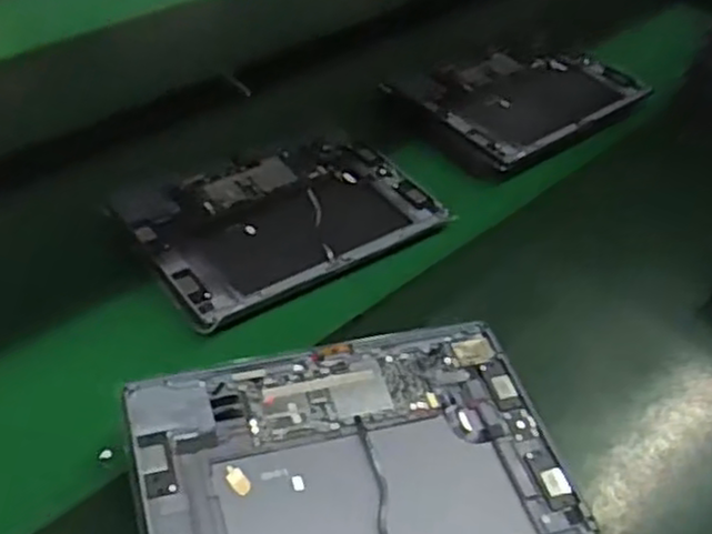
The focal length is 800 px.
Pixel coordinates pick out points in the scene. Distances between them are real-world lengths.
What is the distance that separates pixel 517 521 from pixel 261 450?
160 mm

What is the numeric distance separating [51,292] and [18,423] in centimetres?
13.1

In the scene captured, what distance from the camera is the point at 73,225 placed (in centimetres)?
66.5

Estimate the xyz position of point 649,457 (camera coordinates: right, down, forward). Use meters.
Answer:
(0.276, 0.180, 0.765)

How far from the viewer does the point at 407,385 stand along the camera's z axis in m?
0.538

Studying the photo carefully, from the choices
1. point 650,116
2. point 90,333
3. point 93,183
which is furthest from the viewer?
point 650,116

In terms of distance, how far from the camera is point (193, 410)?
495 mm

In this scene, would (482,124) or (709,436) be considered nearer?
(709,436)

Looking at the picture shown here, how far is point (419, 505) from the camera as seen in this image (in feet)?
1.578

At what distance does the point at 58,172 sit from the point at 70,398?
24.8 cm

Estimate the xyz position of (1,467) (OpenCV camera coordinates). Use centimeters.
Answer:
(-22.5, 12.8, 50.2)

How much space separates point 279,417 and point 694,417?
1.422ft

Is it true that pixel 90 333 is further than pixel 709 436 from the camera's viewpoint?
No

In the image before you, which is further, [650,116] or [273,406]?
[650,116]

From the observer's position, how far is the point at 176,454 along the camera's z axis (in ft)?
1.548

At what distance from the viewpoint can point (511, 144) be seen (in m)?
0.815

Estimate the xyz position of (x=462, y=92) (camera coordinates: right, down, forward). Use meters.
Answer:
(0.116, -0.190, 0.877)

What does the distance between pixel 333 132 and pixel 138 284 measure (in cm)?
28.5

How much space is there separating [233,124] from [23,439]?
0.390 metres

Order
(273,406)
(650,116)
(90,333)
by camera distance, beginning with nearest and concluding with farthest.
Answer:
(273,406) < (90,333) < (650,116)

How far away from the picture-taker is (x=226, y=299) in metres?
0.617

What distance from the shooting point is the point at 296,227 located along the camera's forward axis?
0.692 metres

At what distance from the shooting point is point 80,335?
57.4 centimetres
